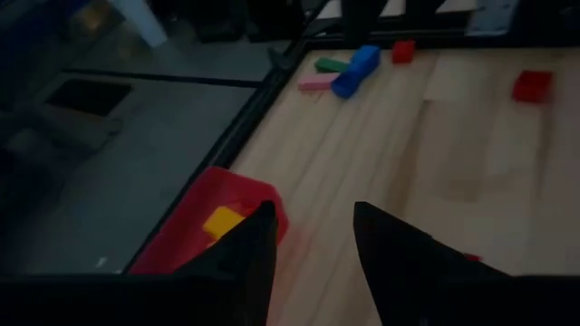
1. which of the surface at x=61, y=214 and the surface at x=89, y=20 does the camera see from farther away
My answer is the surface at x=89, y=20.
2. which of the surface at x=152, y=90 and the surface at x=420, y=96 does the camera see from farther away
My answer is the surface at x=152, y=90.
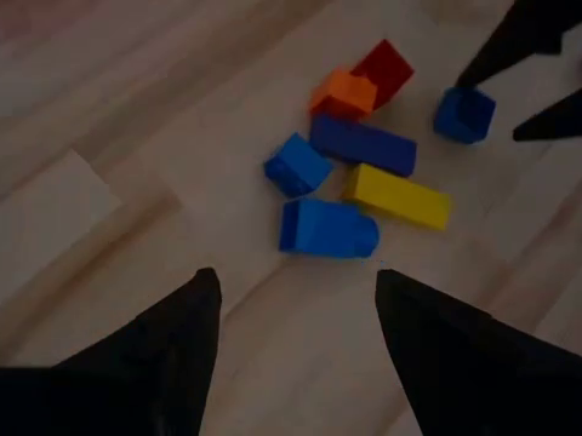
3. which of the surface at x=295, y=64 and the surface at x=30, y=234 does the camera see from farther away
My answer is the surface at x=295, y=64.
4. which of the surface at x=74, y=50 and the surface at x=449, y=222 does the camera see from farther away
My answer is the surface at x=449, y=222.
